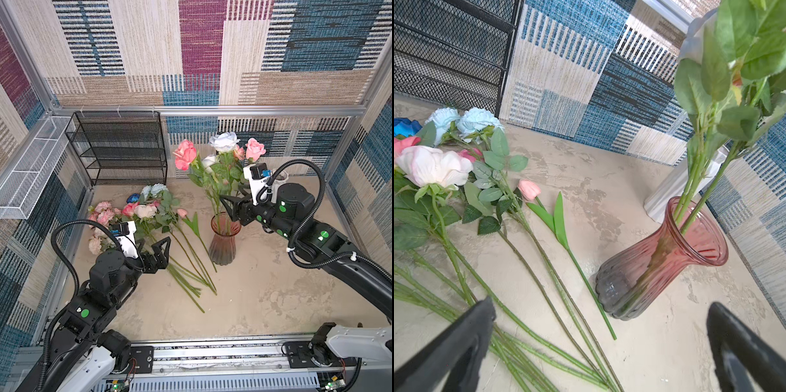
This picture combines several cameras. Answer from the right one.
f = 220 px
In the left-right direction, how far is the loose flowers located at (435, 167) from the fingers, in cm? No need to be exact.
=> 24 cm left.
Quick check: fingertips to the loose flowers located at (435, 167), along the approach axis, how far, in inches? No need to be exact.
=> About 9 in.
